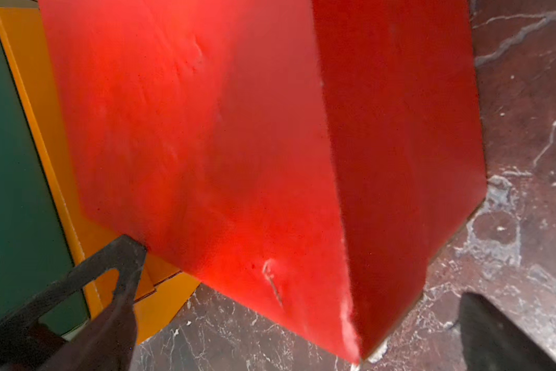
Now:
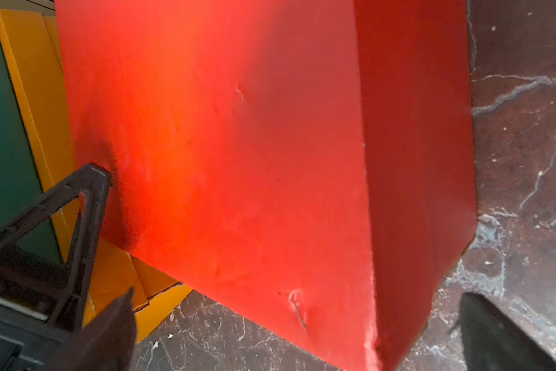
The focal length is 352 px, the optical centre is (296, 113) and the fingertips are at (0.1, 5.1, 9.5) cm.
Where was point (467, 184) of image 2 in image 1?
[473, 143]
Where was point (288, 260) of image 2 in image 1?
[258, 228]
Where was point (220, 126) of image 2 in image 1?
[183, 86]
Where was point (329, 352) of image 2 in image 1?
[305, 327]
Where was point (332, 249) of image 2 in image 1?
[300, 212]
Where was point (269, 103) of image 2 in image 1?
[227, 55]
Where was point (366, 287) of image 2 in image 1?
[337, 253]
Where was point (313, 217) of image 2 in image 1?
[280, 176]
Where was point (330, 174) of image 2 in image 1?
[292, 124]
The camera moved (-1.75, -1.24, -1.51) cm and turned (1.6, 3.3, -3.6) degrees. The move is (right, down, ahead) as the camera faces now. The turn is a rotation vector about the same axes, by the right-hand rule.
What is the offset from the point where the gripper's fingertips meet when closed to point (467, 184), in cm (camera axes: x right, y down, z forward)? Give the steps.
In image 1: (473, 143)
Lens distortion: small, but non-square pixels can throw off triangulation
Estimated depth: about 17.9 cm
Right of the camera: about 8.7 cm
Down from the camera: about 3.4 cm
From the fingertips = (right, down, depth) - fingertips = (8.7, 3.4, 17.9) - (0.1, 5.1, 9.5) = (8.6, -1.7, 8.4) cm
Would closing now pinch that exact spot? no
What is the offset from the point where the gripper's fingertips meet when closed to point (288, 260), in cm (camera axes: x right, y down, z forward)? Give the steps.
In image 1: (258, 228)
Lens distortion: small
Corrected for the turn = (258, 228) rotated by (-1.6, -3.3, 3.6) degrees = (229, 237)
Parallax in x = 229 - 288 = -59 px
Pixels from centre = 229 - 296 = -67 px
Depth = (focal length * move right - pixels from centre * move ahead) / parallax = (352 * (-1.75) - (-67) * (-1.51)) / (-59) = (-616 - 101.17) / (-59) = -717.17 / (-59) = 12.2 cm
Right of the camera: about -0.3 cm
Down from the camera: about 4.8 cm
From the fingertips = (right, down, depth) - fingertips = (-0.3, 4.8, 12.2) - (0.1, 5.1, 9.5) = (-0.4, -0.3, 2.7) cm
Would closing now pinch that exact spot? no
